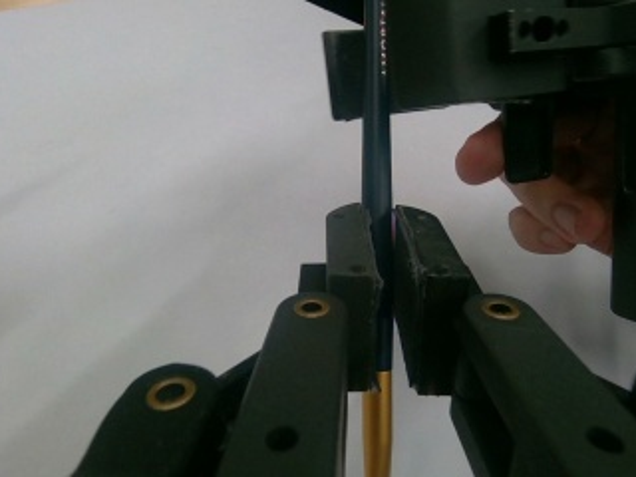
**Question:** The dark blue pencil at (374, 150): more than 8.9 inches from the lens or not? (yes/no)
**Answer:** No

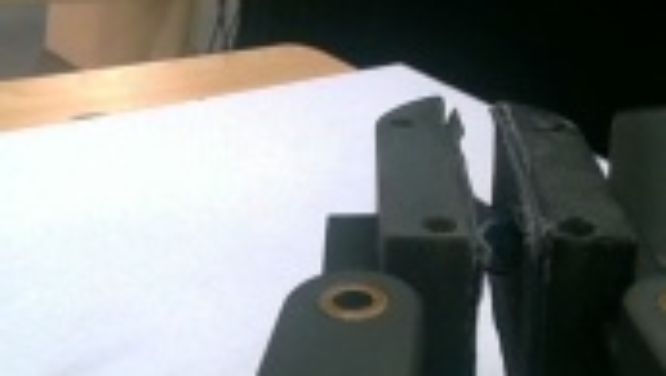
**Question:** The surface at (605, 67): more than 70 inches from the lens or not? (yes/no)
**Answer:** No

